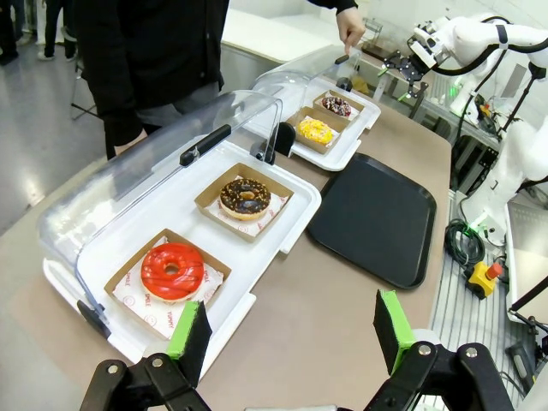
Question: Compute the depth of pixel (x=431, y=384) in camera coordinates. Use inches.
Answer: ~3.5in

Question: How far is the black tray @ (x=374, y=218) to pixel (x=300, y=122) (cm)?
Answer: ~30.8cm

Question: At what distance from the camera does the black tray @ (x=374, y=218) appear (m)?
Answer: ~0.647m

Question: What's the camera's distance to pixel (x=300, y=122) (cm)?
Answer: ~76.9cm

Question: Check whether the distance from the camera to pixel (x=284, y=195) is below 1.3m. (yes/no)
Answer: Yes

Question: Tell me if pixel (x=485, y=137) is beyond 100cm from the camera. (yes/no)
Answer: Yes

